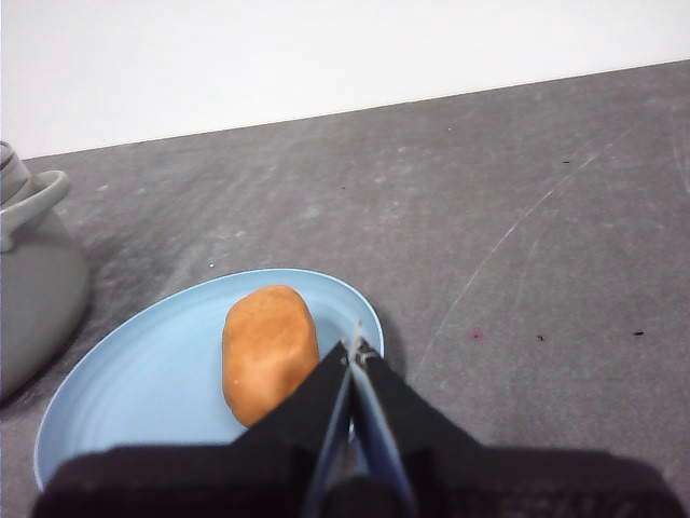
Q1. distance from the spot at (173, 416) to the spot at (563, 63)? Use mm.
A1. 677mm.

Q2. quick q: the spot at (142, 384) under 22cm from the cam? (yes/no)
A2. No.

